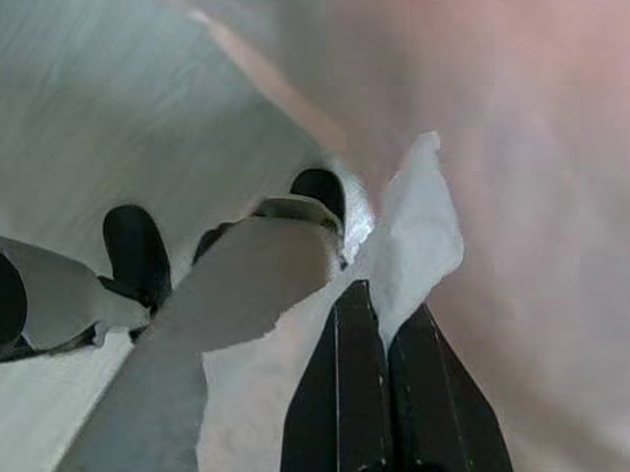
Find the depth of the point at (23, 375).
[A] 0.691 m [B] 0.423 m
A
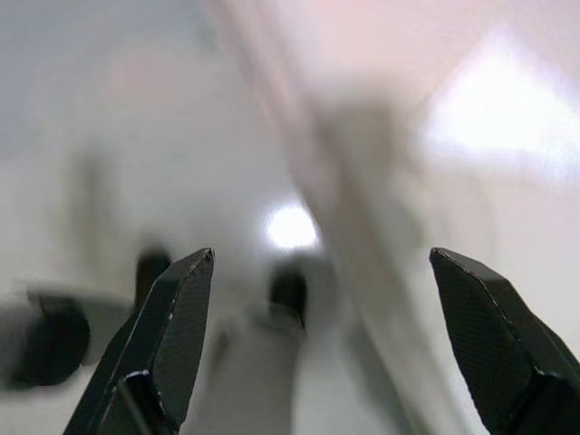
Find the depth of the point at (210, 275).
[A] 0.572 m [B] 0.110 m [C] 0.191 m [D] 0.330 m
B
